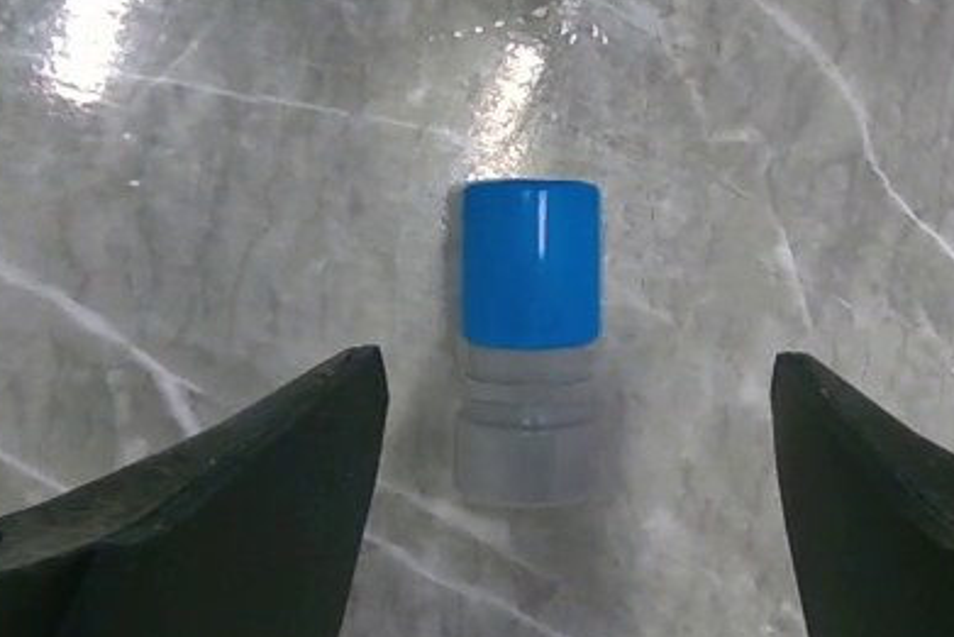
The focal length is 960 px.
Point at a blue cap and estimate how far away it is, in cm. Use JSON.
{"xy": [530, 233], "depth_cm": 17.9}
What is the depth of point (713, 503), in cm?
21.7
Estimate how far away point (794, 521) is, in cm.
13.3
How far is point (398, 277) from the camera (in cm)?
19.7
